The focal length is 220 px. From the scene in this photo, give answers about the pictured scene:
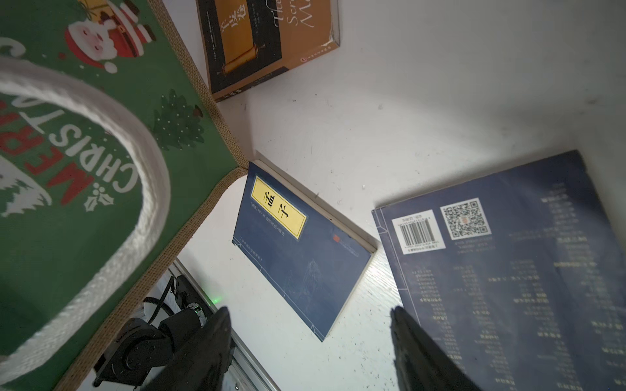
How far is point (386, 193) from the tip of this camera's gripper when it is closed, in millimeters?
137

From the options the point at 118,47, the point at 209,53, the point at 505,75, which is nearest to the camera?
the point at 505,75

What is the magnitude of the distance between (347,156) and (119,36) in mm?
209

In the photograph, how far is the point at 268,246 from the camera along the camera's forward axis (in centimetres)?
29.1

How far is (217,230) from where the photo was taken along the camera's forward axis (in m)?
0.378

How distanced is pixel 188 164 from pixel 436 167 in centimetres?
22.9

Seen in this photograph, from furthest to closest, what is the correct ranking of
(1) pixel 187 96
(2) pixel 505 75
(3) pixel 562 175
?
(1) pixel 187 96 → (2) pixel 505 75 → (3) pixel 562 175

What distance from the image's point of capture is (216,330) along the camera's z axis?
0.263 feet

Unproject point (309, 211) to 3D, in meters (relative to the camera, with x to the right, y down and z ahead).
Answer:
(-0.002, 0.020, 0.246)

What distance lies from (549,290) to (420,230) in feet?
0.256

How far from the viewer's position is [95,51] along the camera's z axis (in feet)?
0.522

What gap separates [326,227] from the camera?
0.769ft

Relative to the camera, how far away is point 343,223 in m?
0.232

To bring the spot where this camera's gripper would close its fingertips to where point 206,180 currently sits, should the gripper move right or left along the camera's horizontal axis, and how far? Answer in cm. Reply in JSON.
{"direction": "left", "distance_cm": 11.6}

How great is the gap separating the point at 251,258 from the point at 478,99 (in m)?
0.303

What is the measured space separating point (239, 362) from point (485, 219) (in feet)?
1.386

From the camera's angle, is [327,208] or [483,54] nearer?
[483,54]

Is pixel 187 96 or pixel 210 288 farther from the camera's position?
pixel 210 288

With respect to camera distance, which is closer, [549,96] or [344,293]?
[549,96]

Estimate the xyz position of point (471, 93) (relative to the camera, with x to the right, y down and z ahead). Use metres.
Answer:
(0.116, -0.067, 0.158)

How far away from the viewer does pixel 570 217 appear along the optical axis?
12.6 cm

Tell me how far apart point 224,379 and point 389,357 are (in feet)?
1.137

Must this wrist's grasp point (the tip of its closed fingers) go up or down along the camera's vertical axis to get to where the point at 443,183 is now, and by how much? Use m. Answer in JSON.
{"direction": "up", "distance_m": 0.058}

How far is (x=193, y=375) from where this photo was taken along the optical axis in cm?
6.6

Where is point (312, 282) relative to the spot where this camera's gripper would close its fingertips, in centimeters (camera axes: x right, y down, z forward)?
(0.1, 4.7, 15.9)

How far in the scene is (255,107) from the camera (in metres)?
0.291

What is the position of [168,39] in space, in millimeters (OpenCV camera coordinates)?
(-133, -134, 204)
